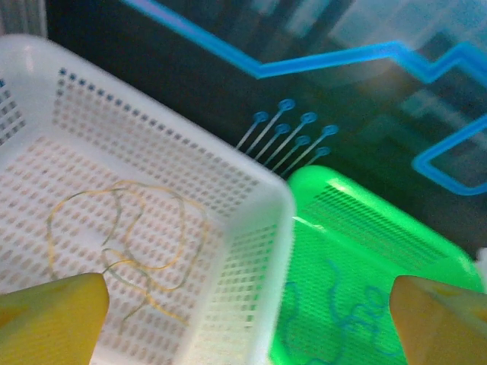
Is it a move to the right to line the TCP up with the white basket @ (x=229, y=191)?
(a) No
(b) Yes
(a)

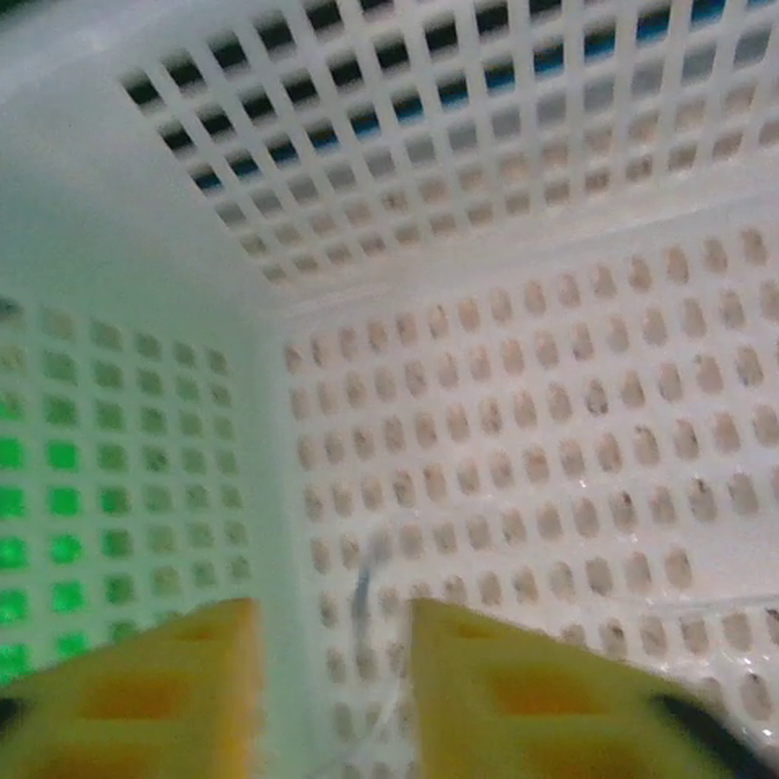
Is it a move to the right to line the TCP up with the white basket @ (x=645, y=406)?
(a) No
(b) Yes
(b)

